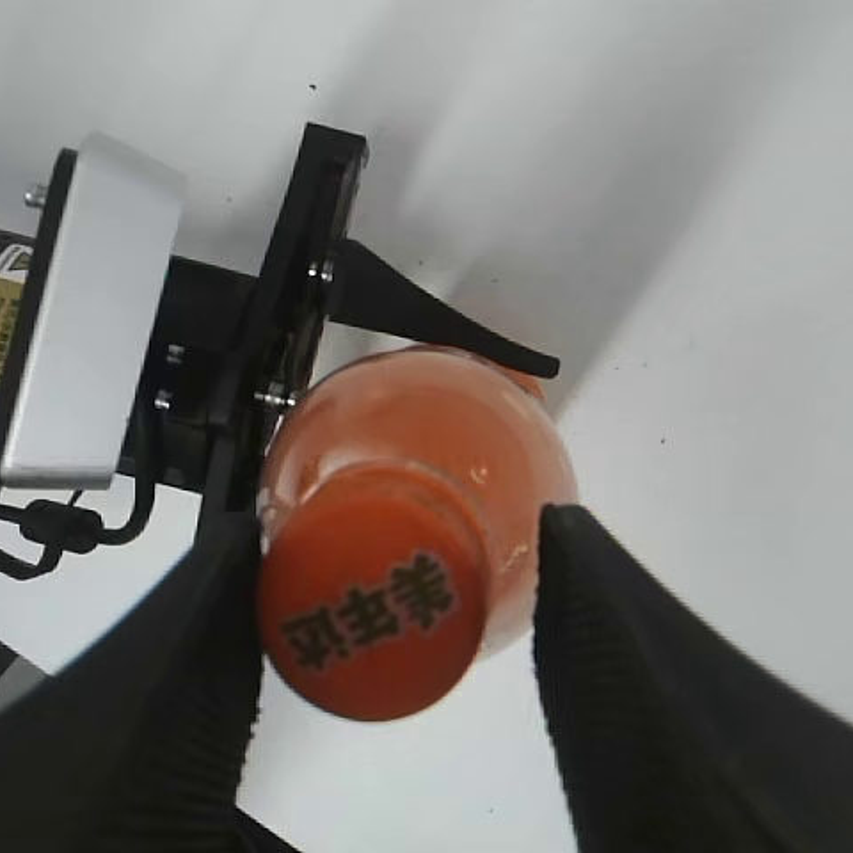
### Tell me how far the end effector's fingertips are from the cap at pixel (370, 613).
17 millimetres.

